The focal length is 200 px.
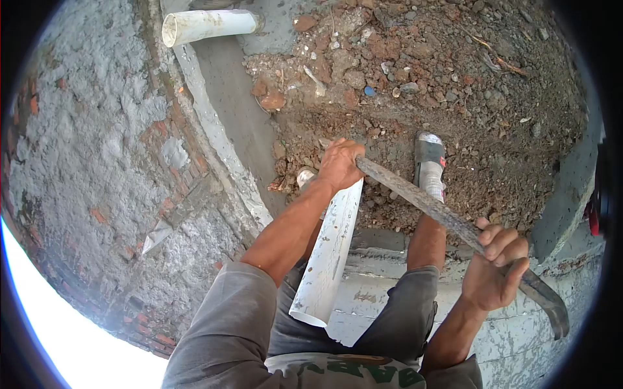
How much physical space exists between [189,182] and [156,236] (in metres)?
0.362

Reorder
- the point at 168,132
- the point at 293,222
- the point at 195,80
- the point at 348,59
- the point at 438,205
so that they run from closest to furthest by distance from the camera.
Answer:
the point at 438,205
the point at 293,222
the point at 348,59
the point at 195,80
the point at 168,132

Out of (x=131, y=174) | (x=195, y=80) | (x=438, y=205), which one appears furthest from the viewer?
(x=131, y=174)

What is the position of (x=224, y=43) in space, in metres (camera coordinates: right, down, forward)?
(-0.280, -0.502, 0.508)

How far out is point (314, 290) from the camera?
1.265ft

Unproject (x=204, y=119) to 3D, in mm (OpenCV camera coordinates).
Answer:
(-343, -238, 586)

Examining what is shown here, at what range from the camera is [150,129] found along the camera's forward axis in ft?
2.386

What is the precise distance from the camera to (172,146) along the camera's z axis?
875 millimetres

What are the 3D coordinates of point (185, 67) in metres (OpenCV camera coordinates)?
(-0.399, -0.407, 0.480)

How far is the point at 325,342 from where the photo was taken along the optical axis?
390 mm

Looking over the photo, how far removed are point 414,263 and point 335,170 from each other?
0.312m

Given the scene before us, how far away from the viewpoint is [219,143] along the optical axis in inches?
25.44

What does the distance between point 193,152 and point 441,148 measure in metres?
1.200

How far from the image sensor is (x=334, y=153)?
38.5 cm

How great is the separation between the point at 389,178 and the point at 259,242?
23.4 cm

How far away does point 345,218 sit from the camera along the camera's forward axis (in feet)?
1.741

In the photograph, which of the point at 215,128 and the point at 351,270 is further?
the point at 351,270

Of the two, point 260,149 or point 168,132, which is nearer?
point 260,149

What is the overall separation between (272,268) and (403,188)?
0.790 feet

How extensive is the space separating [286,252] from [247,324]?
14.9cm

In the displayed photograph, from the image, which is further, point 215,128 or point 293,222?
point 215,128

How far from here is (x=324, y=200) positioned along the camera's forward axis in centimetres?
36.1

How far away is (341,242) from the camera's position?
0.479 m
